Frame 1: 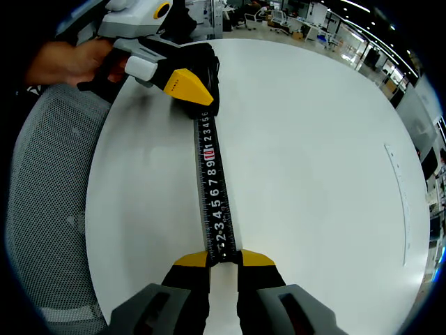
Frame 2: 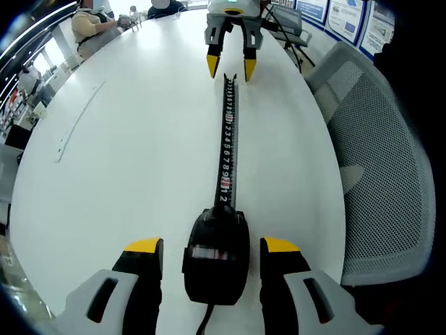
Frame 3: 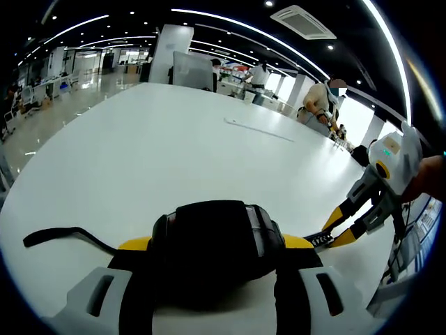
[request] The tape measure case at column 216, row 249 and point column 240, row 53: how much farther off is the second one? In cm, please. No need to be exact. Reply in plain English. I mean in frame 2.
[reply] Approximately 27 cm.
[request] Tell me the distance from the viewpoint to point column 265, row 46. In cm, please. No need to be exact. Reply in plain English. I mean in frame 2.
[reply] It's about 39 cm away.
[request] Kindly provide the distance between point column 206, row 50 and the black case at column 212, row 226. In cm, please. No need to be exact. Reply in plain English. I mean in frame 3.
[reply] Around 653 cm.
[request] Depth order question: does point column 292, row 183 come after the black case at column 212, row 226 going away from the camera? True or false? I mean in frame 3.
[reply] True.
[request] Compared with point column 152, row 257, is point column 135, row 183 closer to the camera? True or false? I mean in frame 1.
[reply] False.
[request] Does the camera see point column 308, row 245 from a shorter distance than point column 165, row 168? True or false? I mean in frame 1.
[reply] True.
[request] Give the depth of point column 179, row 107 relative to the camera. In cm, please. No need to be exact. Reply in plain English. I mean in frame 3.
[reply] Close to 46 cm.
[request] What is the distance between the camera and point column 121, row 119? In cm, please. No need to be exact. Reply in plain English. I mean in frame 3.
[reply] The camera is 29 cm from point column 121, row 119.
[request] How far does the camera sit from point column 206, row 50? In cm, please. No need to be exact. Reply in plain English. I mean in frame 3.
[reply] Point column 206, row 50 sits about 441 cm away.
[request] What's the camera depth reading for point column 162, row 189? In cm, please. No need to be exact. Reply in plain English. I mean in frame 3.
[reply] Approximately 18 cm.
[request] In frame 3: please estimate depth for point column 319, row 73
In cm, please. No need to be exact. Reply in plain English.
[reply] Around 331 cm.
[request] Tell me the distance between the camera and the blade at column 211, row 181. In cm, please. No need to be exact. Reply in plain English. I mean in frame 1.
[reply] About 13 cm.
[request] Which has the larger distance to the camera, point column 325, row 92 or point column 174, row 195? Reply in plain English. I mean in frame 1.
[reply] Point column 325, row 92 is further away.
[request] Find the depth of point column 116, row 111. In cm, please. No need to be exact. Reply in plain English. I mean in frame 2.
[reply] Somewhere near 26 cm.
